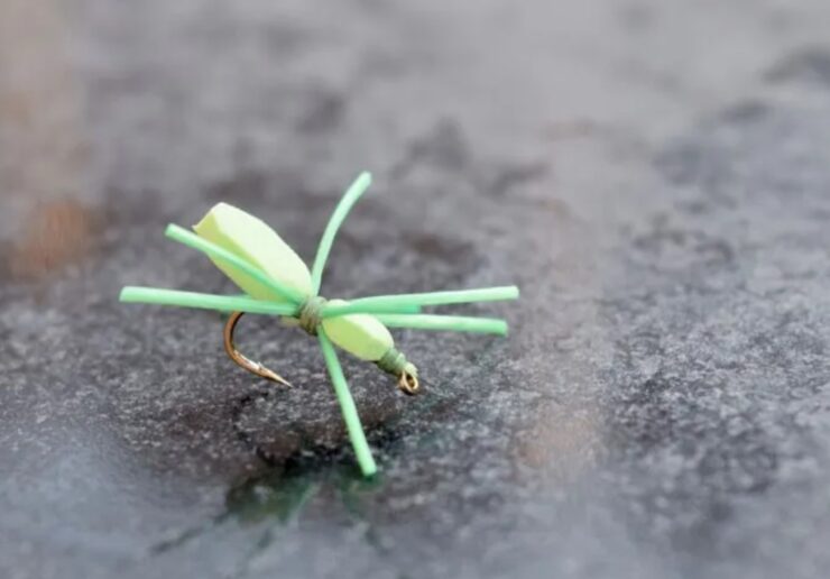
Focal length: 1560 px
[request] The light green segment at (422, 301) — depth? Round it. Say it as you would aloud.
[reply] Nine centimetres
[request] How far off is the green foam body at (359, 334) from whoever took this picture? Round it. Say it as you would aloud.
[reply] Nine centimetres
